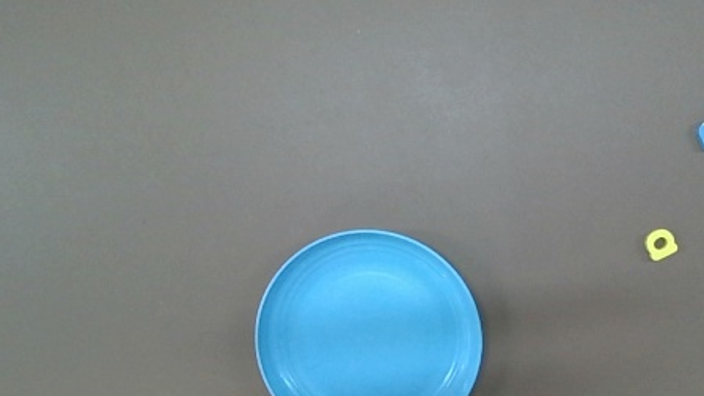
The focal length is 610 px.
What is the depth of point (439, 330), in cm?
54.0
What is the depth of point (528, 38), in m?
0.508
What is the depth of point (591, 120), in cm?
51.7
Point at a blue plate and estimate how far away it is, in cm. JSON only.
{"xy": [368, 327], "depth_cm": 54.5}
